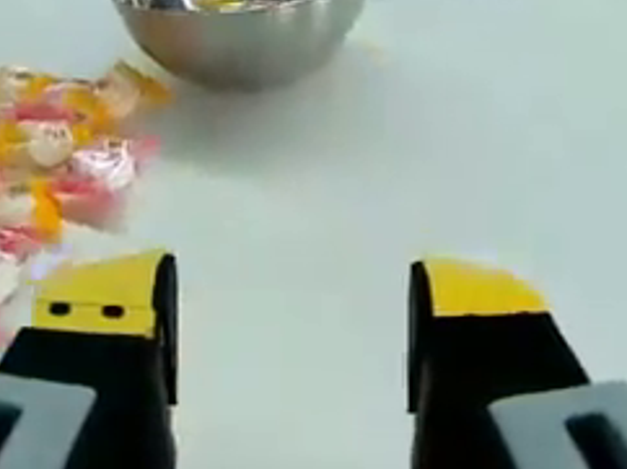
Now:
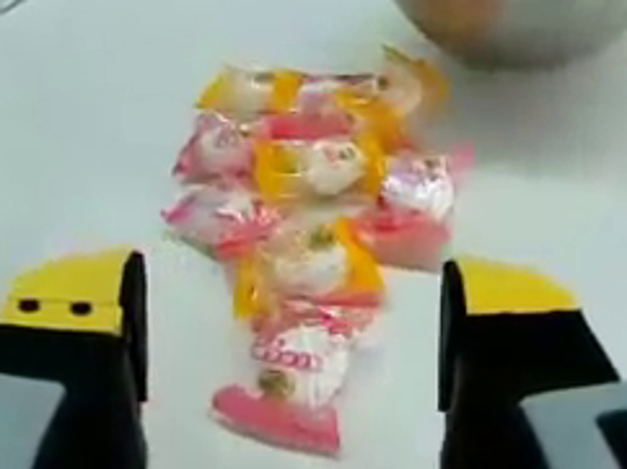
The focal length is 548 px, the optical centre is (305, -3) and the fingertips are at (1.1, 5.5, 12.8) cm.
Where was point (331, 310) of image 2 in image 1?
[5, 232]
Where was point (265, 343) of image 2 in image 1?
out of view
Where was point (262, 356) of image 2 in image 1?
out of view
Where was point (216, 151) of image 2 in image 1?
out of view
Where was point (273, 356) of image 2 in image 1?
out of view
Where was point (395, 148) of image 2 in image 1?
[99, 134]
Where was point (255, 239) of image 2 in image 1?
out of view
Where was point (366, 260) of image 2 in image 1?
[52, 211]
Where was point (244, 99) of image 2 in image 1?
[4, 92]
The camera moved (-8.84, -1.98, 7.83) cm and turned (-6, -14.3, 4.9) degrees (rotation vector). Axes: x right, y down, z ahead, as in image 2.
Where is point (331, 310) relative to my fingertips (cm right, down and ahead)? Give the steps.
In image 1: (5, 232)
Lens distortion: too large to triangulate
Depth by eye ~ 18.7 cm
Right of the camera ~ 1.0 cm
Down from the camera ~ 12.2 cm
Offset = (right, down, depth) - fingertips = (1.0, 12.2, 18.7) - (1.1, 5.5, 12.8) = (-0.1, 6.7, 5.9) cm
Between the fingers? no
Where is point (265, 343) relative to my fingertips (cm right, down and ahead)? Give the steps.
In image 1: out of view, so can't triangulate
Depth by eye ~ 17.6 cm
Right of the camera ~ -1.5 cm
Down from the camera ~ 13.0 cm
Offset = (right, down, depth) - fingertips = (-1.5, 13.0, 17.6) - (1.1, 5.5, 12.8) = (-2.6, 7.5, 4.8) cm
Between the fingers? no
